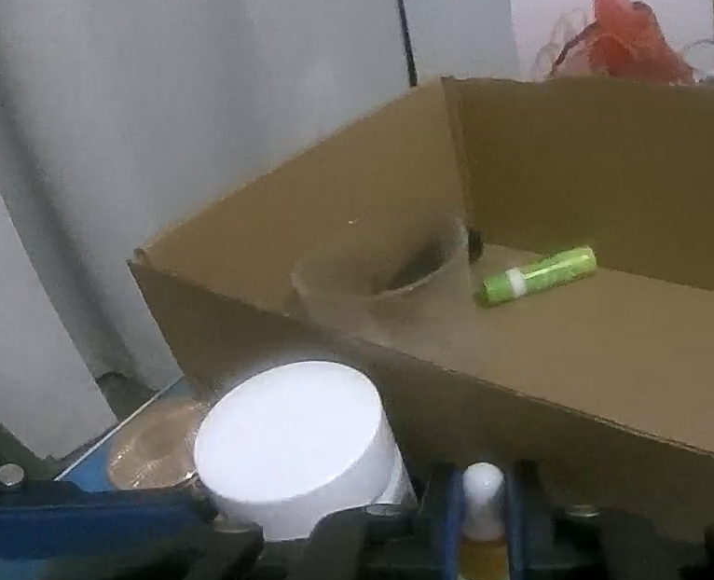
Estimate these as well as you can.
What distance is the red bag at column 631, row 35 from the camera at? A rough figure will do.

108cm

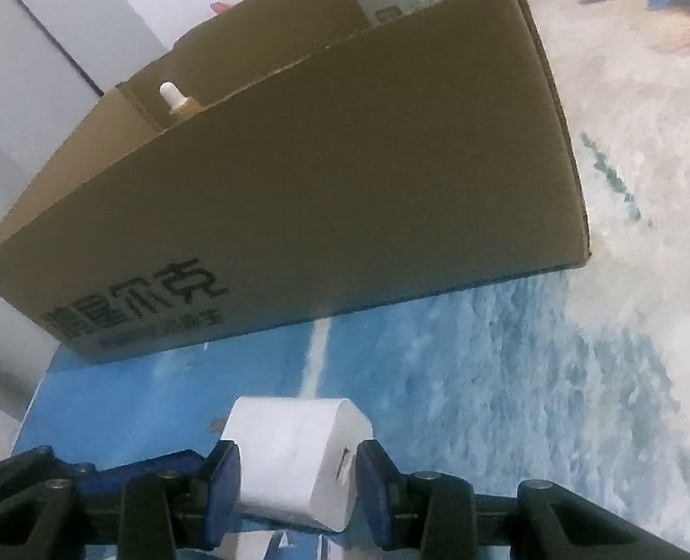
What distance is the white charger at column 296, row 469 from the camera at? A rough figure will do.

13cm

